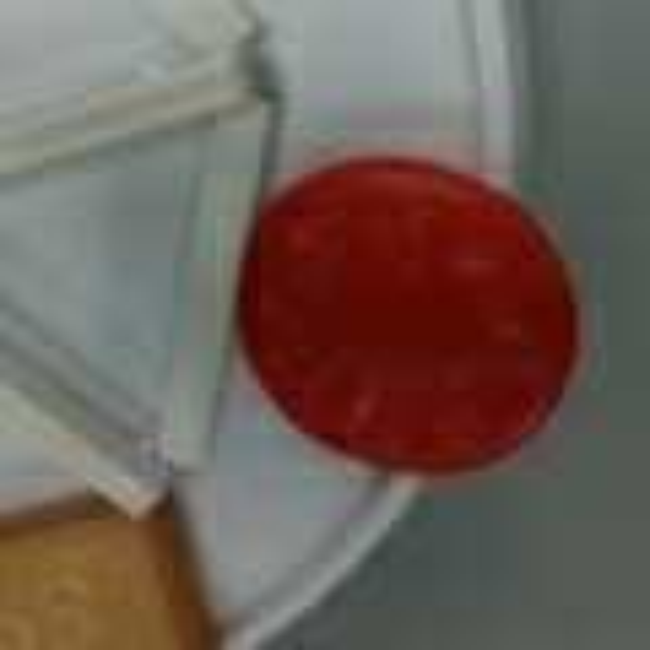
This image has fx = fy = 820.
Please compute the straight-line distance between the surface at (262, 143) and the surface at (349, 425). In inches, please. Roughly is fine. Just the number. 2
Please determine how far apart the surface at (555, 587) and the surface at (452, 338) are. In inches, please. Roughly is fine. Just the number. 7
Depth-wise, which is further back, the surface at (349, 425) or the surface at (587, 73)? surface at (587, 73)
What's the as-the-crow-flies distance from the surface at (587, 73) to the surface at (338, 484), in inches? Roughly is fine. Just the number. 5
